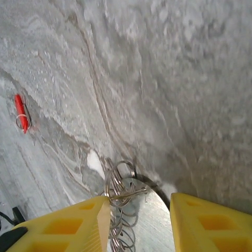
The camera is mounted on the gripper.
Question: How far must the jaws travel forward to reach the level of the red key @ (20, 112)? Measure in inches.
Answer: It's 5.7 in.

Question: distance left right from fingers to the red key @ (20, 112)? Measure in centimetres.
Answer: Close to 13.2 cm to the left.

